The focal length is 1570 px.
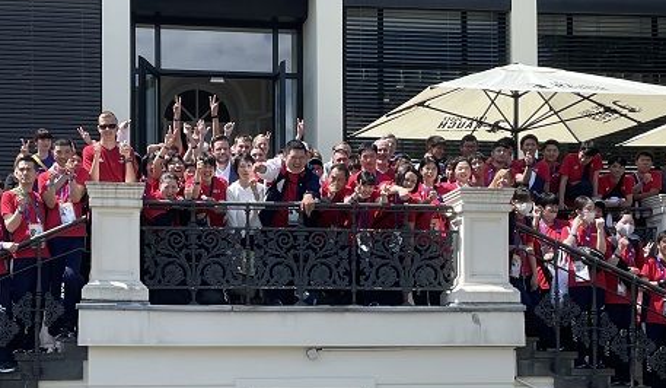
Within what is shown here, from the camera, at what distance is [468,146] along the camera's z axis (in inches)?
710

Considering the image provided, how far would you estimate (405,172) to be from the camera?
50.3 ft

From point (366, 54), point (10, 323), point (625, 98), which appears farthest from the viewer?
point (366, 54)

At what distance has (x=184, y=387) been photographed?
46.5 ft

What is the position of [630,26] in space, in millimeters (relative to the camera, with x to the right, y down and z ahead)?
(4263, -2400, 22840)

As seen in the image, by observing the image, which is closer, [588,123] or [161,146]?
[161,146]

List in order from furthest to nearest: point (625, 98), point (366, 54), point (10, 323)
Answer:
point (366, 54) > point (625, 98) > point (10, 323)

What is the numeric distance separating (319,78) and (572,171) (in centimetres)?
503

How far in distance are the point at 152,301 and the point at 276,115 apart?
330 inches

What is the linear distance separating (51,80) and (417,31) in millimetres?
5204

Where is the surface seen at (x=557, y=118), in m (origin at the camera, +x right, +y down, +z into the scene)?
(2.58, -0.87, 18.27)

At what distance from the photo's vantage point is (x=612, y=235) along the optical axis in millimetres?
16240

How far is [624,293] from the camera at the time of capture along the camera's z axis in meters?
15.1

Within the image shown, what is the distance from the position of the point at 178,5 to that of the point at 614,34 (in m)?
6.26

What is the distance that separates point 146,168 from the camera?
14883 mm

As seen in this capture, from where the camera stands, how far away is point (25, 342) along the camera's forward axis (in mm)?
14048

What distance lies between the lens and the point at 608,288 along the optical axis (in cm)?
1507

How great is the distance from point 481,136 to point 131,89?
5086 mm

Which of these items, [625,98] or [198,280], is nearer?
[198,280]

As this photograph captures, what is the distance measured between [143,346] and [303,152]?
240 cm

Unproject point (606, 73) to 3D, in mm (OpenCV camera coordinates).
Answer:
(3890, -1713, 22606)

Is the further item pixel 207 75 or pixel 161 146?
pixel 207 75

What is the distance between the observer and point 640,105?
17477 millimetres
